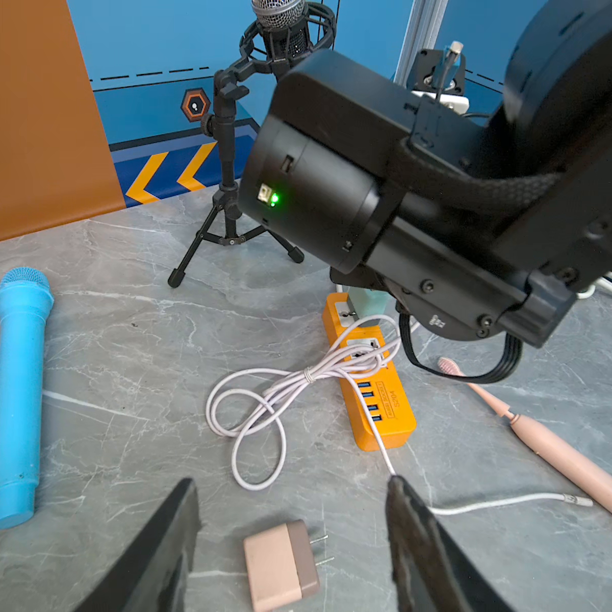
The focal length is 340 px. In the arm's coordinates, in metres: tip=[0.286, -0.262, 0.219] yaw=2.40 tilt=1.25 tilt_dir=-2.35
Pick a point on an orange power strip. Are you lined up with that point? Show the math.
Orange power strip: at (384, 393)
Spot straight below the gripper: (263, 591)
Gap right in the picture ≈ 0.103 m
Gap up in the picture ≈ 0.135 m
Picture right, in the arm's axes = (cos(yaw), sin(yaw)) = (cos(2.40), sin(2.40)) = (-0.737, 0.675)
Picture up, in the arm's axes = (-sin(yaw), cos(yaw)) = (-0.675, -0.737)
Move = gap right × picture right + gap up × picture up = 0.103 × (-0.737, 0.675) + 0.135 × (-0.675, -0.737) = (-0.167, -0.030) m
Goal = tip + move = (0.286, -0.262) + (-0.167, -0.030) = (0.119, -0.292) m
Distance to move = √((-0.167)² + (-0.030)²) = 0.170 m
Lined up (within 0.02 m)? 0.170 ≥ 0.02, so no
